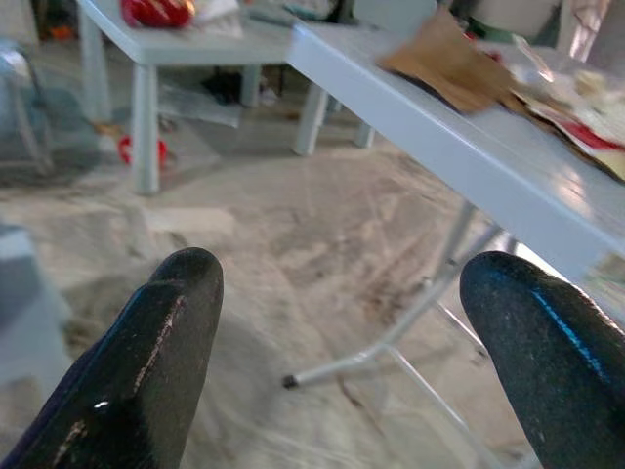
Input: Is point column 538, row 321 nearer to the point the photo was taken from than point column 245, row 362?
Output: yes
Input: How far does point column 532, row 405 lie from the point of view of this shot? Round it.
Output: ~7 centimetres
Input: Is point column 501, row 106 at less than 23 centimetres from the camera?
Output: no
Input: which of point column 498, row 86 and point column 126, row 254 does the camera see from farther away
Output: point column 126, row 254
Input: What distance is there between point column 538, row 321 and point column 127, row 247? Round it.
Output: ~115 centimetres
